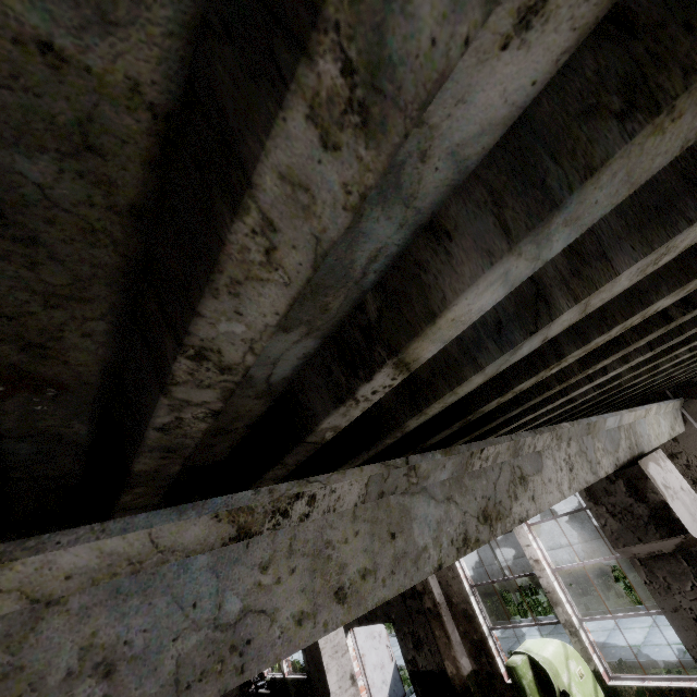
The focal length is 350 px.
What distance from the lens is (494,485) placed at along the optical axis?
169 cm

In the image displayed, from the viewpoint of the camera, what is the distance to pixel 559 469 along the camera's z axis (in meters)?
2.15

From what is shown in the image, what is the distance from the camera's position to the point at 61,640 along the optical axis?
673mm

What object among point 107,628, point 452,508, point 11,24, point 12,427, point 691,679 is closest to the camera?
point 11,24

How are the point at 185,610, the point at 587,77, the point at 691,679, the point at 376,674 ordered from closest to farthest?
the point at 587,77
the point at 185,610
the point at 691,679
the point at 376,674

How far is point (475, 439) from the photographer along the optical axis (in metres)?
2.99

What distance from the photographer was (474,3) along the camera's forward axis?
330 millimetres

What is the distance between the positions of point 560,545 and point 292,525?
61.1ft

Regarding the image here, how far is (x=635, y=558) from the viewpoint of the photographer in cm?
283

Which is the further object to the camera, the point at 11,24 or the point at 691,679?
the point at 691,679

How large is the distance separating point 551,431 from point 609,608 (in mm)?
13741

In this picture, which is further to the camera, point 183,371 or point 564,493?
point 564,493

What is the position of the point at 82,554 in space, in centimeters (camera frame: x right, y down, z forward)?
(-53, 41, 69)

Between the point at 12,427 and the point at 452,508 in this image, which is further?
the point at 452,508

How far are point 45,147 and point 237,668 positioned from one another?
111 centimetres

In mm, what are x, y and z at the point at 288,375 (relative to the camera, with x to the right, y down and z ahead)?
(-204, 90, 1175)

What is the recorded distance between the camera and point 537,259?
0.76 m

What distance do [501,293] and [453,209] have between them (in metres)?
0.24

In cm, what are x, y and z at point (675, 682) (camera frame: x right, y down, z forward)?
(471, 481, 502)

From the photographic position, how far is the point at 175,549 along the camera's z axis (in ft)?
2.65

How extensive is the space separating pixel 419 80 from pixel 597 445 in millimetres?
3074

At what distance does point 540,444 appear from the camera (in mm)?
2043

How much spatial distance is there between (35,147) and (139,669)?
976mm
